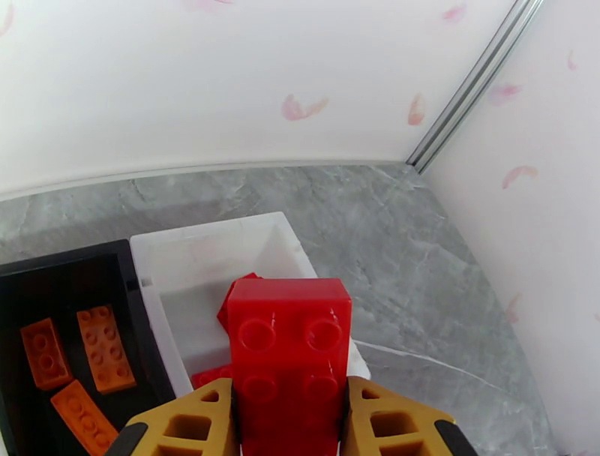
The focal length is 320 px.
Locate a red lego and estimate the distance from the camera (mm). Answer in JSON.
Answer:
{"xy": [289, 352], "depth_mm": 75}

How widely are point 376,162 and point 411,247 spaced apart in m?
0.171

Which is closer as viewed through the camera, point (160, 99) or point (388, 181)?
point (160, 99)

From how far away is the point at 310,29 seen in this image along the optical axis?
28.1 centimetres

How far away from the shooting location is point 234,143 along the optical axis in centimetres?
37.6

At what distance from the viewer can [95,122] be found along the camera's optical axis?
25.7cm

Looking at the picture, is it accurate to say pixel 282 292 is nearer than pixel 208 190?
Yes

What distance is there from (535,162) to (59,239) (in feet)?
2.178

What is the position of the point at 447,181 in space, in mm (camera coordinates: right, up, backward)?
(301, 110, -544)

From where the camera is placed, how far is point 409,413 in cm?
6.6

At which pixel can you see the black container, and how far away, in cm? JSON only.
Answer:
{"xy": [67, 271], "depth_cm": 16.4}

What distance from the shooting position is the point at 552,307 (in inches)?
15.08

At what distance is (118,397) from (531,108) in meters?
0.662

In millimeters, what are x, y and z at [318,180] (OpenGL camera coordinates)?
(36, 78, -419)

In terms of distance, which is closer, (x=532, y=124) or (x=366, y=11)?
(x=366, y=11)

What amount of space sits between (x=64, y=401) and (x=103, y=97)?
0.271 m

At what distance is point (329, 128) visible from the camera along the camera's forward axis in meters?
0.428

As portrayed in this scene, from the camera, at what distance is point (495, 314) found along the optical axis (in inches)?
15.82

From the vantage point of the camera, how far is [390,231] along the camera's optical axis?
16.29 inches
